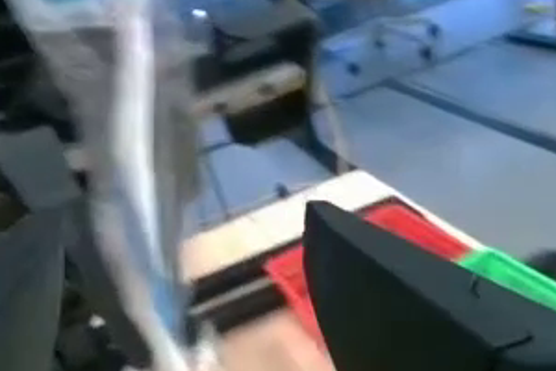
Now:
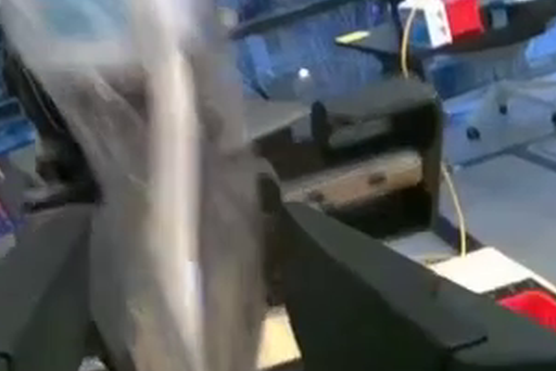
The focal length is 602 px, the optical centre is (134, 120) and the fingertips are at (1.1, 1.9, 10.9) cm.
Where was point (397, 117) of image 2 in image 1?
[282, 36]
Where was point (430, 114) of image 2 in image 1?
[309, 33]
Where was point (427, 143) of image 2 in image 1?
[307, 59]
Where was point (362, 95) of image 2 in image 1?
[252, 18]
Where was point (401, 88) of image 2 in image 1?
[285, 11]
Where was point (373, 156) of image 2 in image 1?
[262, 68]
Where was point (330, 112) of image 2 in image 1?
[225, 33]
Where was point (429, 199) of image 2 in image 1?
[305, 108]
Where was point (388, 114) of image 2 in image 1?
[274, 33]
